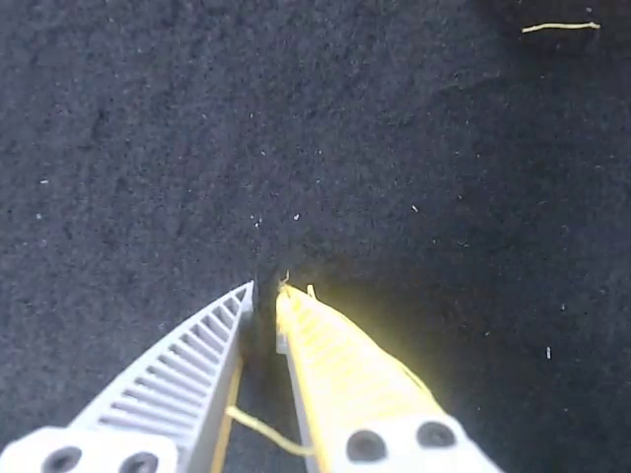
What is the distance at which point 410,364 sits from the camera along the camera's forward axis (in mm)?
135

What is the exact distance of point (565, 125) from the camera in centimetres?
14.2

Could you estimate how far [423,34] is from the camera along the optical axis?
14.2 centimetres

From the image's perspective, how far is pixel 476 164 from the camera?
0.460 feet

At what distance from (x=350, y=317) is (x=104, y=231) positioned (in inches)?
3.10

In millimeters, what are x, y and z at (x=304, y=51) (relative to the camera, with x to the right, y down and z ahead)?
(0, -56, 140)

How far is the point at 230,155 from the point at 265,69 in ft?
0.096

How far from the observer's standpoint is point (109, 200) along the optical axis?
13.5 centimetres

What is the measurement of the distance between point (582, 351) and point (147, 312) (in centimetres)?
13.3

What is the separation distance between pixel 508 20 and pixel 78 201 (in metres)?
0.146

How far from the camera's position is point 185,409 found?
8.7 centimetres

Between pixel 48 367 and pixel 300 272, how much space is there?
7.9 centimetres

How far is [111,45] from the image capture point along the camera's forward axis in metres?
0.138

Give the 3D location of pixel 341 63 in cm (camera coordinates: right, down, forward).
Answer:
(1.2, -5.3, 14.1)

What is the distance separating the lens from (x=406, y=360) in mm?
135

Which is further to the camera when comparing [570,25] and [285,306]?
[570,25]

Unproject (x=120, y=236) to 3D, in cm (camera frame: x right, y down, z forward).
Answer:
(-5.5, 0.2, 13.4)

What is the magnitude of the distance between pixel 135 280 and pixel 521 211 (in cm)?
12.0

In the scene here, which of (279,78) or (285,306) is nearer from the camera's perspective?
(285,306)

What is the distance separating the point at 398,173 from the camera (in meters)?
0.139
